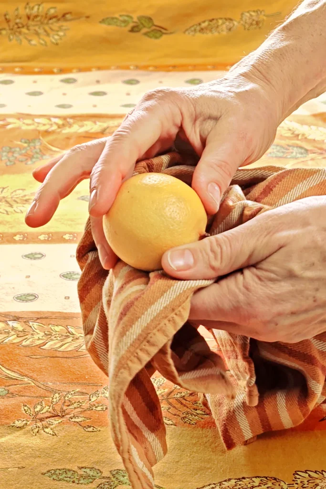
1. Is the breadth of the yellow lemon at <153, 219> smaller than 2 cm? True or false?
false
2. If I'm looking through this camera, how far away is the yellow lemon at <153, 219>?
47.4 cm
